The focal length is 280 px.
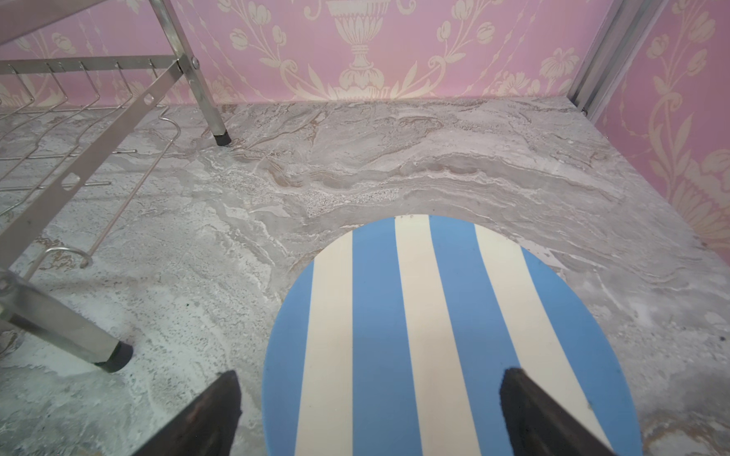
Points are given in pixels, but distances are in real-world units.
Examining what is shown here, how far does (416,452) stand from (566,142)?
333 mm

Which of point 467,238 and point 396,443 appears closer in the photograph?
point 396,443

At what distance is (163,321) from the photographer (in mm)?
193

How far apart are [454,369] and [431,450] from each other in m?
0.041

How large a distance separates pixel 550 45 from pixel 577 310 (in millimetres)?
358

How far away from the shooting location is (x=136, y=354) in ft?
0.590

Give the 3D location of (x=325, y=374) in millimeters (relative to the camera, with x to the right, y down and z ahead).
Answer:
(-23, 81, 164)

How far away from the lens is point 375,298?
196 mm

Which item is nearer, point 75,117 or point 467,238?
point 467,238

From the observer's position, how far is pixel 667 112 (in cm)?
31.1

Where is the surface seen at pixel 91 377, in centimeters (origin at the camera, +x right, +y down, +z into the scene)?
(-16.8, 8.6, 17.2)

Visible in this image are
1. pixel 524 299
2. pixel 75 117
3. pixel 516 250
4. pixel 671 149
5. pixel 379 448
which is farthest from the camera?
pixel 75 117

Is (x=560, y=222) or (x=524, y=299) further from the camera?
(x=560, y=222)

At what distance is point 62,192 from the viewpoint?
0.158m

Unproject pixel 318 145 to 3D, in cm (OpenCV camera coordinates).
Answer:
(-5.4, -9.0, 32.4)

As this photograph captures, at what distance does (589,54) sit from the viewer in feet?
1.233

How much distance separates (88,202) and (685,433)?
1.552ft

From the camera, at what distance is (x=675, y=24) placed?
0.986ft

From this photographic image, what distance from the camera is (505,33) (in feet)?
1.191

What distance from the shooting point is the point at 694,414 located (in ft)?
0.490

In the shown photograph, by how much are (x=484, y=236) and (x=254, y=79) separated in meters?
0.375

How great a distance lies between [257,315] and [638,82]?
498 millimetres

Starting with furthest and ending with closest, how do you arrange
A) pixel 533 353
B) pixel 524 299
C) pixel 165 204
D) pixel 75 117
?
pixel 75 117 → pixel 165 204 → pixel 524 299 → pixel 533 353
